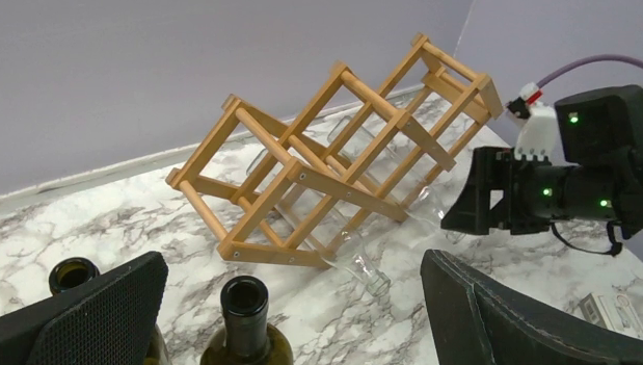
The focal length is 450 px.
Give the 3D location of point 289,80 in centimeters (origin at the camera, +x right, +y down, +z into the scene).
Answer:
(-5.7, -18.0, 80.6)

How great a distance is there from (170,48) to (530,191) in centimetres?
50.8

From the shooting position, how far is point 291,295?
1.965 feet

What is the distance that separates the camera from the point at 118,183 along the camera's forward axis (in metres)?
0.70

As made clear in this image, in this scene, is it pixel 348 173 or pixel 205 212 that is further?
pixel 348 173

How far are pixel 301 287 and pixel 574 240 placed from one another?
0.46 meters

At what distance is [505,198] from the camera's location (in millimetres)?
509

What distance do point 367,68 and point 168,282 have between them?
54.9 centimetres

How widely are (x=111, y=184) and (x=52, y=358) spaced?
0.67m

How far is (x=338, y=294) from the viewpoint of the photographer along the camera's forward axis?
609 mm

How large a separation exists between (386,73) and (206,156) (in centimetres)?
53.7

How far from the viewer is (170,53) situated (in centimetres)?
64.9

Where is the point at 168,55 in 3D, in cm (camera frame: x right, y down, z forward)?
(-22.0, -18.2, 65.0)

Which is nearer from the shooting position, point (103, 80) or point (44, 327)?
point (44, 327)

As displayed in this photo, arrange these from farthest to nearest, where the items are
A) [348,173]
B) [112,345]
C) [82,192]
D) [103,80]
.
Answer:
[82,192] > [103,80] > [348,173] > [112,345]

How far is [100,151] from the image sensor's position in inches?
27.44

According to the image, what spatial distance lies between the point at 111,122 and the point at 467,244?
575mm

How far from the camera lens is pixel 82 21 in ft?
1.83

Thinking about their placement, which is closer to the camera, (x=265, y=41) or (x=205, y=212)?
(x=205, y=212)

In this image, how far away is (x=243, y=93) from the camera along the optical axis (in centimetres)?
76.9

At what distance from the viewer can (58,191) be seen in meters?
0.67

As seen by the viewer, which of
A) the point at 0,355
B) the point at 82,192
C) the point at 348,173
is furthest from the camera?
the point at 82,192

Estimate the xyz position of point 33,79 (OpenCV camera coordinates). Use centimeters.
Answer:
(-36.9, -13.2, 57.3)
